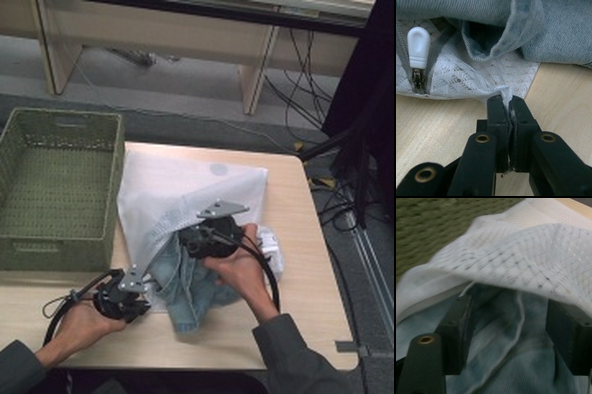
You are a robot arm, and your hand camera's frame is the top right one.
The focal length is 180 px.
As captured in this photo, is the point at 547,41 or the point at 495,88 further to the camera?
the point at 547,41

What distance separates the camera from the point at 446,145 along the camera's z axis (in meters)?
0.101

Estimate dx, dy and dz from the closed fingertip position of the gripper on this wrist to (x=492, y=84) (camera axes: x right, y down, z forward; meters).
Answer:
(-0.009, -0.014, -0.011)

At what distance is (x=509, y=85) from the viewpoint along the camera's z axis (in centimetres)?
10.2

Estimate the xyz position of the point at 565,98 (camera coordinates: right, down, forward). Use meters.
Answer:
(0.046, 0.000, 0.114)

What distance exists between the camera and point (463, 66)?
92 mm

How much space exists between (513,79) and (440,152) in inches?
2.34

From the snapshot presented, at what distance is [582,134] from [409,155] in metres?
0.102

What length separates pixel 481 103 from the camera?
9.9 centimetres

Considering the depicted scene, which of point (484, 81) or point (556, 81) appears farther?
point (556, 81)

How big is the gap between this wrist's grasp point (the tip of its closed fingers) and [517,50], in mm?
38

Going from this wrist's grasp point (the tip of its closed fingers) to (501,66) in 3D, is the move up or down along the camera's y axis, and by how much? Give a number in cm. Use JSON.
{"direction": "up", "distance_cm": 2.5}

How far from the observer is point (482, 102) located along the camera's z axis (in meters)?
0.096

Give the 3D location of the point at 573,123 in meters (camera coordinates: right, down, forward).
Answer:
(0.049, 0.016, 0.109)

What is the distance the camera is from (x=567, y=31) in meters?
0.117

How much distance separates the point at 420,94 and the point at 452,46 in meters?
0.034

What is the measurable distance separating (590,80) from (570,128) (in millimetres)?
37

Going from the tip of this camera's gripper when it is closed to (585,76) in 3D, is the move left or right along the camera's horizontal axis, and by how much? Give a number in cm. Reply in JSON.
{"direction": "right", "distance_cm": 5.4}

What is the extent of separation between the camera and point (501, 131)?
0.240 feet

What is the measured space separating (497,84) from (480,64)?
15 millimetres

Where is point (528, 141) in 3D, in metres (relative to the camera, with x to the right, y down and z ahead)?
(0.014, 0.018, 0.074)

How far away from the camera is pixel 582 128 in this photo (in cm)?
10.9

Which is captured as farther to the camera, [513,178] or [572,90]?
[572,90]

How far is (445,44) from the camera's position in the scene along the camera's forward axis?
0.099 meters
